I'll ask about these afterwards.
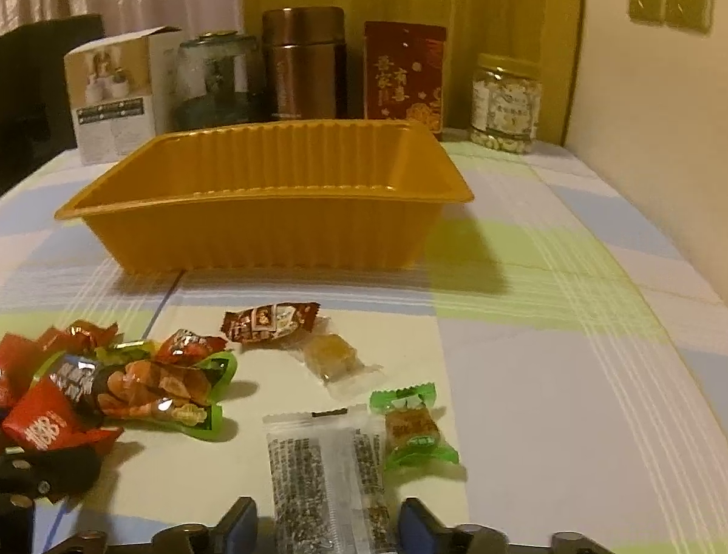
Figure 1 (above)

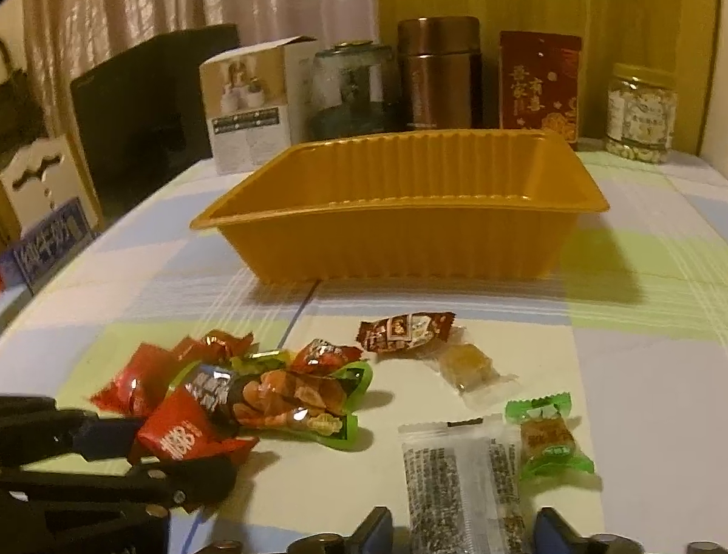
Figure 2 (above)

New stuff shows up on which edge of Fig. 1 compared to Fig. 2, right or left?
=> right
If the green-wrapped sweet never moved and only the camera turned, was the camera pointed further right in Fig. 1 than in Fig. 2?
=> yes
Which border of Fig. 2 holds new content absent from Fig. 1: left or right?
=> left
